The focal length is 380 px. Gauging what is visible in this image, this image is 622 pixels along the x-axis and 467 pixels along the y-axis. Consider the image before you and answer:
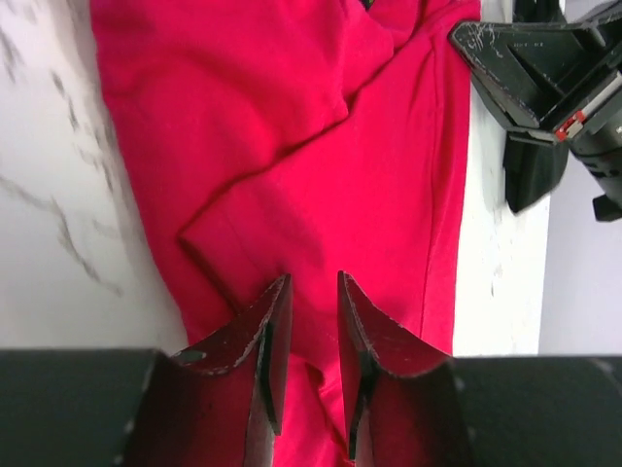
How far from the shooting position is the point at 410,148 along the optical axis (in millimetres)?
223

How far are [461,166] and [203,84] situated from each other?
7.93 inches

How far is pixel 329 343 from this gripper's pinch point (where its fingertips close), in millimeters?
38

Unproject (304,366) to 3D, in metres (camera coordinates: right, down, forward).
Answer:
(-0.005, 0.059, 0.170)

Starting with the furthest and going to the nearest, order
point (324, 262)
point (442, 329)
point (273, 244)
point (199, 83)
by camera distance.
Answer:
point (442, 329) > point (324, 262) > point (273, 244) > point (199, 83)

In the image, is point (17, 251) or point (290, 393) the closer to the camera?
point (17, 251)

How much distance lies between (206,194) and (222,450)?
8.3 cm

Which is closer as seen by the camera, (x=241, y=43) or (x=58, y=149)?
(x=58, y=149)

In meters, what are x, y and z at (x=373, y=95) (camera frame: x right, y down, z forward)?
(0.028, -0.069, 0.188)

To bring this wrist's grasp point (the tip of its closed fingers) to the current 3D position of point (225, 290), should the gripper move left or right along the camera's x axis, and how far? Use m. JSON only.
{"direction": "left", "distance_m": 0.030}

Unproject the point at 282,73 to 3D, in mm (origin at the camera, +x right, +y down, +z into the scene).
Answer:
(-12, -58, 136)

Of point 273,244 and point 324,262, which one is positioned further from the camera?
point 324,262

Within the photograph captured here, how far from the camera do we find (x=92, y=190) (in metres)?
0.100

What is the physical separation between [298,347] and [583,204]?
624mm

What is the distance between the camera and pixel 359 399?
0.089m

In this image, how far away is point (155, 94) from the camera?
107 mm

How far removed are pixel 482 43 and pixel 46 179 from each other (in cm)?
24.6

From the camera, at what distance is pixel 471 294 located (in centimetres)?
34.7

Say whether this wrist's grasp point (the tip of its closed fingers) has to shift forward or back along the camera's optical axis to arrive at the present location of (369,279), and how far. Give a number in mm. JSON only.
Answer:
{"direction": "forward", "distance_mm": 57}

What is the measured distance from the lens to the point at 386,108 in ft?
0.654

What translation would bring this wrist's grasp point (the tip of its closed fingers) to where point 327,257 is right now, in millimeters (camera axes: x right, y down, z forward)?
(6, -9, 21)

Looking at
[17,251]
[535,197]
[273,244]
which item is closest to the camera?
[17,251]

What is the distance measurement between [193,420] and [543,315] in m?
0.787

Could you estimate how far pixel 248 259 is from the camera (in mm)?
139

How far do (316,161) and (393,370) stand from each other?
0.110 metres

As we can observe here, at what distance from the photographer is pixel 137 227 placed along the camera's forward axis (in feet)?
0.361

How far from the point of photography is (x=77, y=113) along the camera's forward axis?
0.095 metres
